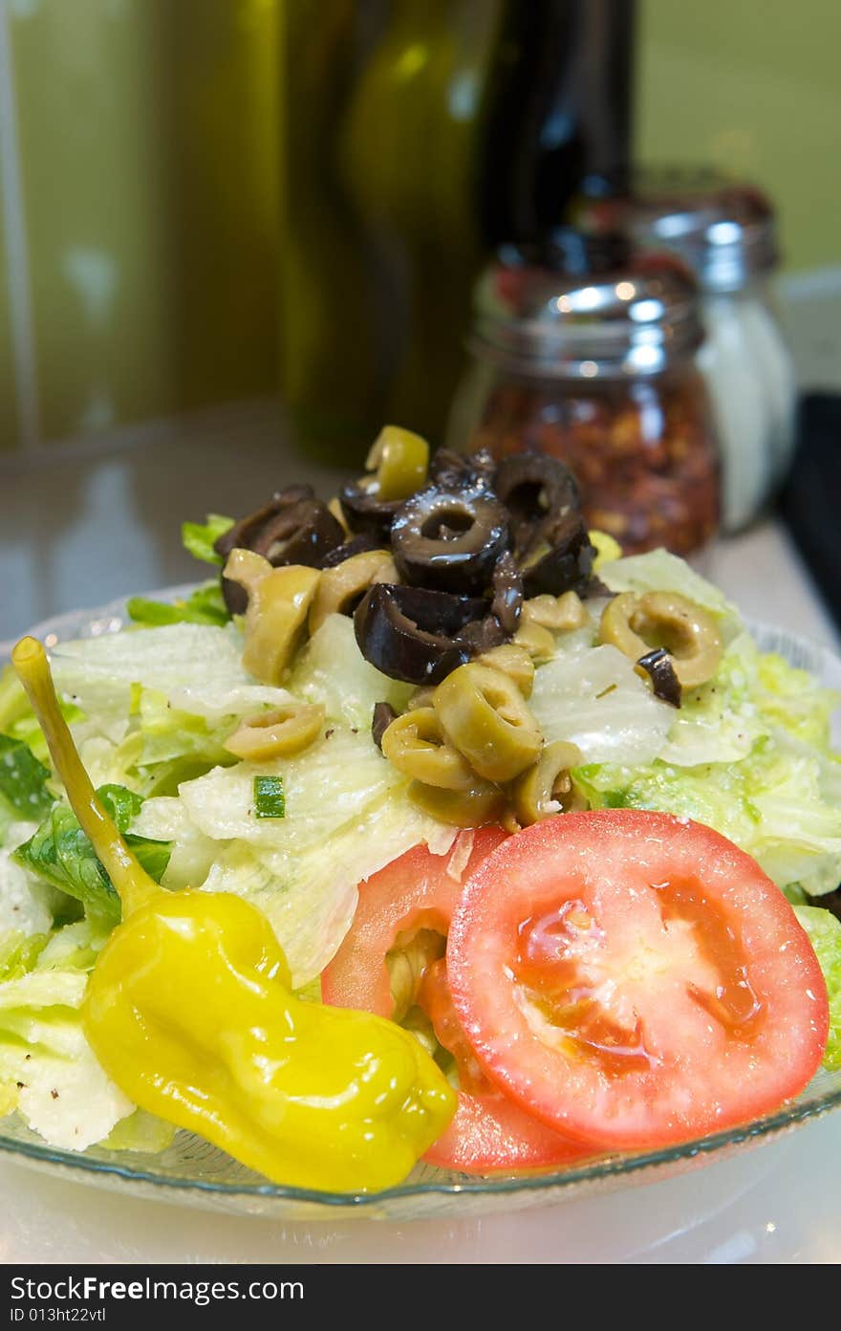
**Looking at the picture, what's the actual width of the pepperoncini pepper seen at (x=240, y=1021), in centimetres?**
3.4 cm

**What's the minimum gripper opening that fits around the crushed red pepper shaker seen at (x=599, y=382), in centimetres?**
7.6 cm

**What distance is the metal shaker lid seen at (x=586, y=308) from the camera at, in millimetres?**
614 mm

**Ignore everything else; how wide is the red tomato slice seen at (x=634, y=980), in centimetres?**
6.9 cm

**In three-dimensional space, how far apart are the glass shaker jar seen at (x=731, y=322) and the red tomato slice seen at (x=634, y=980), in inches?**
13.5 in

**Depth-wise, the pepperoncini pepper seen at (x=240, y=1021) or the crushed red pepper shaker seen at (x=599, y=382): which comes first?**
the pepperoncini pepper

